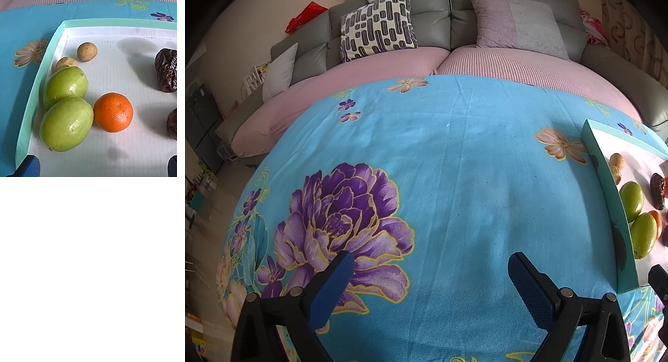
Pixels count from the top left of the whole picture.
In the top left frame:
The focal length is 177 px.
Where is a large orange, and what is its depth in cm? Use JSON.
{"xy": [113, 112], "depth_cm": 14.7}
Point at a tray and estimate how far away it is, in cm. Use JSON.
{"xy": [34, 95], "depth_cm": 16.8}
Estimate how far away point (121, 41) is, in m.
0.25
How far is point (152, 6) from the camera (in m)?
0.34
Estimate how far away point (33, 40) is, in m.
0.27
